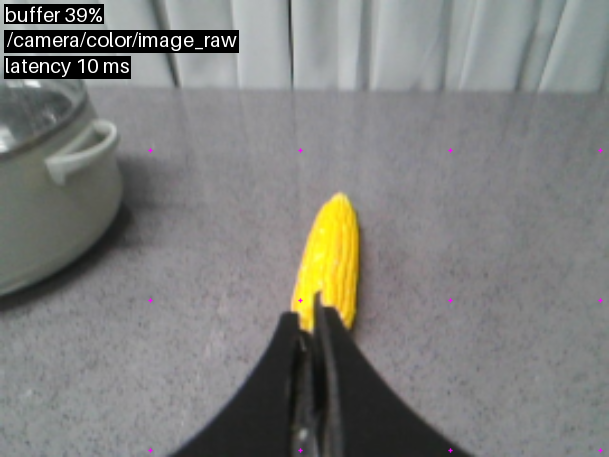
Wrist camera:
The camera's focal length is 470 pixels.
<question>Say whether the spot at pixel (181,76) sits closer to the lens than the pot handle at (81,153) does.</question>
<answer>no</answer>
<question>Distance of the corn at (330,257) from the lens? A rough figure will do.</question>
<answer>388mm</answer>
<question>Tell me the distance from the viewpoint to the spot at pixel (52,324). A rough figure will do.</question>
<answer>401mm</answer>
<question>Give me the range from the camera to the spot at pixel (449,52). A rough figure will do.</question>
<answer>719mm</answer>
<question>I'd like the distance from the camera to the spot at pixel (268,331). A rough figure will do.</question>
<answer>388mm</answer>
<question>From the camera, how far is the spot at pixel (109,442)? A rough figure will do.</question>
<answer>321mm</answer>
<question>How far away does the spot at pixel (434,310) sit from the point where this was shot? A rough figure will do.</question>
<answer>401mm</answer>
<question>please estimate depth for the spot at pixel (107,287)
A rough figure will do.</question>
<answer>432mm</answer>
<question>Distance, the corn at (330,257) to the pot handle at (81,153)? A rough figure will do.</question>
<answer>220mm</answer>
